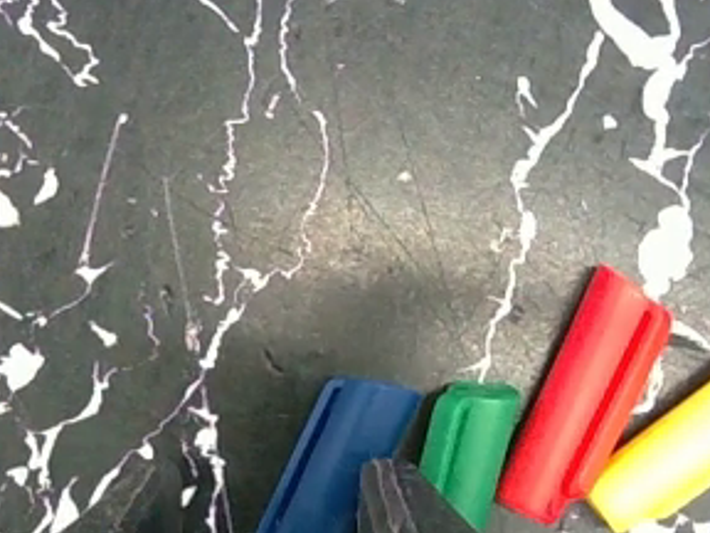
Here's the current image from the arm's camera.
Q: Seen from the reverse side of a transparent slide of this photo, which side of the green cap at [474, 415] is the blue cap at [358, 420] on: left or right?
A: right
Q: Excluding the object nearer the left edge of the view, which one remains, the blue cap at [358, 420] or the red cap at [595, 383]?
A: the red cap
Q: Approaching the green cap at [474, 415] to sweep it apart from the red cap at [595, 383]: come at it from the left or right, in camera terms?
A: right
